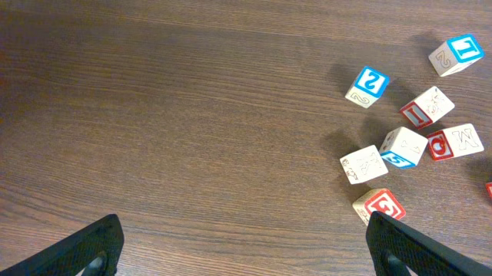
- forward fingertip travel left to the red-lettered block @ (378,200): 12 cm.
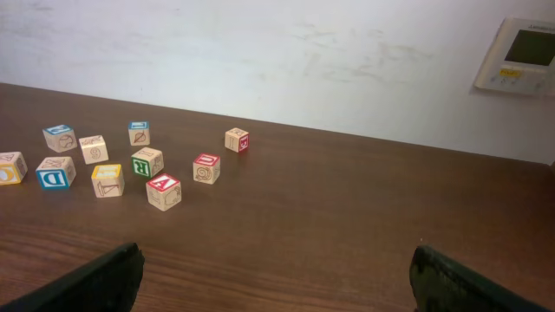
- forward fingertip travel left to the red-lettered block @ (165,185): 22 cm.
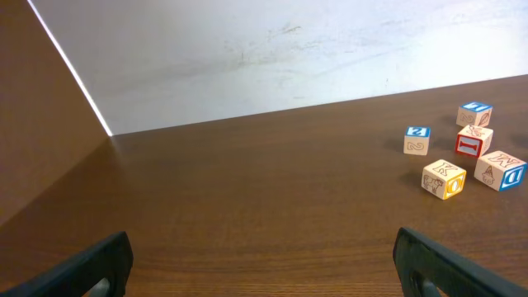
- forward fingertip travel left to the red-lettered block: 25 cm.
